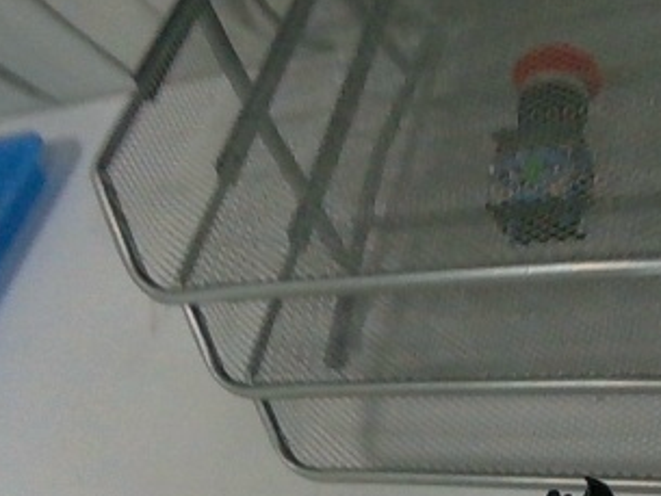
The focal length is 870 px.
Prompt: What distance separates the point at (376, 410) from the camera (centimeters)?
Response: 45.8 centimetres from the camera.

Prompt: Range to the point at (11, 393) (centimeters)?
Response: About 63.0 centimetres from the camera.

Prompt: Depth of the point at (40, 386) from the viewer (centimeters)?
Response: 61.9 centimetres from the camera.

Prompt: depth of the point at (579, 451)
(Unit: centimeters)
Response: Maybe 38.3 centimetres.

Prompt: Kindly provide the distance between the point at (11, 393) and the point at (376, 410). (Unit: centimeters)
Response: About 29.7 centimetres apart.

